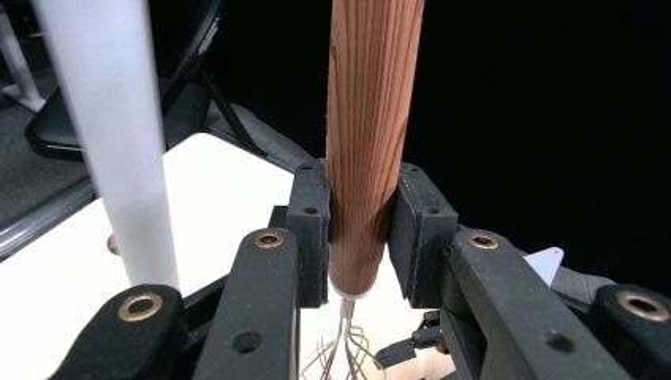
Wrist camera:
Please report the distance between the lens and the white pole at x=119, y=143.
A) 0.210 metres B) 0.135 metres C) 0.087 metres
C) 0.087 metres

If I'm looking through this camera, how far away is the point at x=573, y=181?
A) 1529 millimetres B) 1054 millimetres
B) 1054 millimetres

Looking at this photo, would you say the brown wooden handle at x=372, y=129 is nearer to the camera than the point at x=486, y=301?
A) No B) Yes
A) No

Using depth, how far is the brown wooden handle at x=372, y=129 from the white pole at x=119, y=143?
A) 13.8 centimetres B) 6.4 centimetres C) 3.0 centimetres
B) 6.4 centimetres

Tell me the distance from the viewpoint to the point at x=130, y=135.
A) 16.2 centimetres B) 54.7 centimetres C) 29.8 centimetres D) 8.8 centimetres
D) 8.8 centimetres

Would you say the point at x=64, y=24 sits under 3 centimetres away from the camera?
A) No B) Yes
A) No

